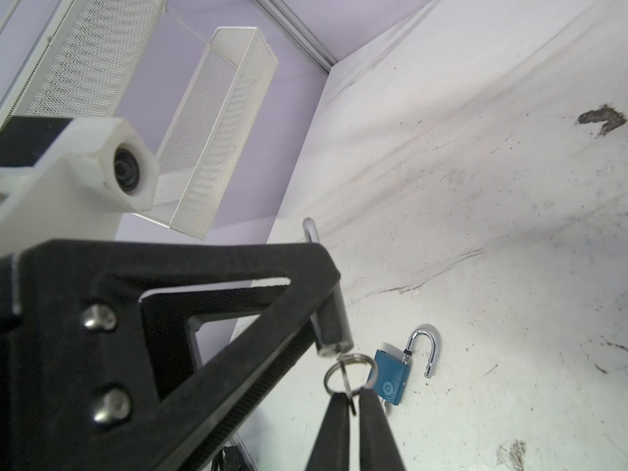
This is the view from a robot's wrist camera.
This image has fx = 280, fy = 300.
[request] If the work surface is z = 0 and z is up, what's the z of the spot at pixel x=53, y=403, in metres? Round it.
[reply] The spot at pixel x=53, y=403 is 0.24 m above the work surface.
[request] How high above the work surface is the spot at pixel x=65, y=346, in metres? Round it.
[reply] The spot at pixel x=65, y=346 is 0.24 m above the work surface.
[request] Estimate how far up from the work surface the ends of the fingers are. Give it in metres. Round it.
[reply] To bring its tips level with the work surface, the hand must descend 0.17 m.
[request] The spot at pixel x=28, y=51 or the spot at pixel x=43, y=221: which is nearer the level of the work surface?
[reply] The one that's lower is the spot at pixel x=43, y=221.
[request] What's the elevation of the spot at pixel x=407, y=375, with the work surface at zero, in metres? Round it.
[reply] Relative to the work surface, the height of the spot at pixel x=407, y=375 is 0.00 m.
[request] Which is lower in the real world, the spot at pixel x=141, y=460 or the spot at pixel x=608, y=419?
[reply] The one that's lower is the spot at pixel x=608, y=419.
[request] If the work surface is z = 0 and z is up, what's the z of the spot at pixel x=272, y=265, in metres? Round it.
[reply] Relative to the work surface, the height of the spot at pixel x=272, y=265 is 0.20 m.
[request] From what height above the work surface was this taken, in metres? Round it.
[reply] The camera is 0.25 m above the work surface.
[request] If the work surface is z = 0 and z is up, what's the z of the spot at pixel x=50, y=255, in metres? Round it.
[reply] Relative to the work surface, the height of the spot at pixel x=50, y=255 is 0.25 m.
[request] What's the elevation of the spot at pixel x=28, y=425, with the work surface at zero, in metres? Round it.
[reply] Measured up from the work surface, the spot at pixel x=28, y=425 is at 0.24 m.
